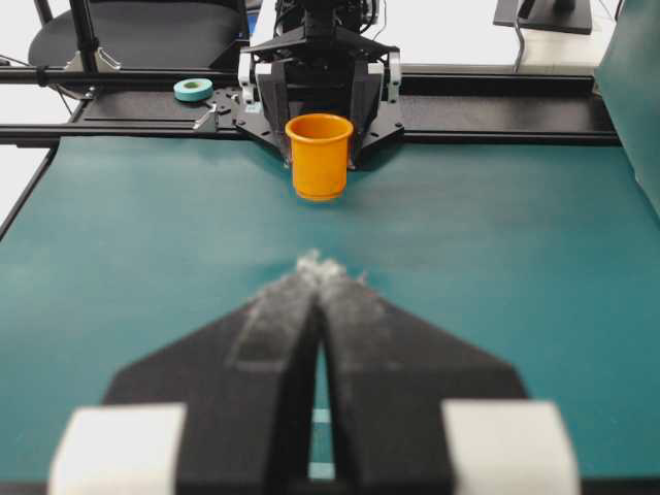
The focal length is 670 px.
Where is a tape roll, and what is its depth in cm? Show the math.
Location: (192, 89)
Edges: (173, 93), (212, 88)
Span in the image = √((212 - 173)² + (93 - 88)²) = 39 px
Actual span ≈ 5.0 cm
Depth = focal length × actual span / span in the image = 670 × 5.0 / 39 = 85.9 cm
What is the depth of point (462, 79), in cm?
90.8
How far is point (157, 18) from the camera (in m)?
1.679
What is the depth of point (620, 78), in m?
0.820
